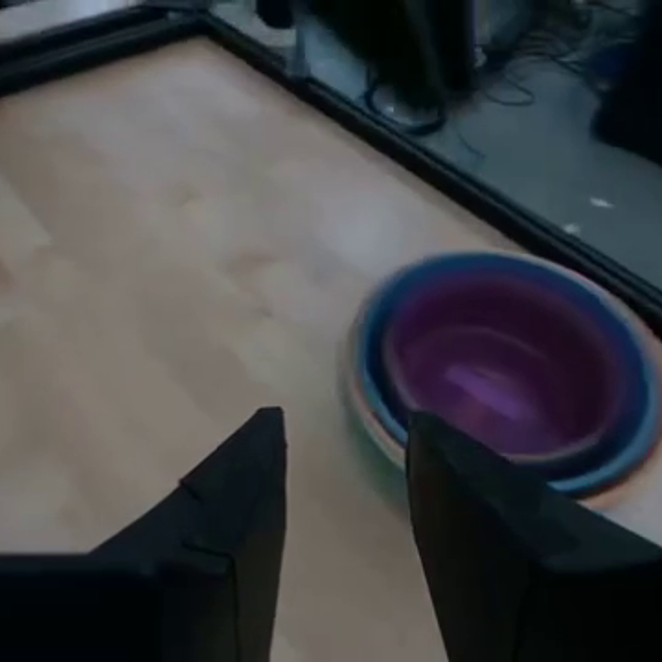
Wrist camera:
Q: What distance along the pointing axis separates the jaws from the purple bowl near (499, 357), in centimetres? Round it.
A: Approximately 25 centimetres.
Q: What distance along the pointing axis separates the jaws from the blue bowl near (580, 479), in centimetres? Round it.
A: Approximately 15 centimetres.
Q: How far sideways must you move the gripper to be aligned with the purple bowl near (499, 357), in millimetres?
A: About 127 millimetres to the right.
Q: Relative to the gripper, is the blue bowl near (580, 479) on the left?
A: No
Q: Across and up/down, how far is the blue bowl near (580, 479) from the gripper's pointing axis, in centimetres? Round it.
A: You'd move 14 centimetres to the right and 11 centimetres down.
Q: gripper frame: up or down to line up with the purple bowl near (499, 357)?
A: You'd move down.
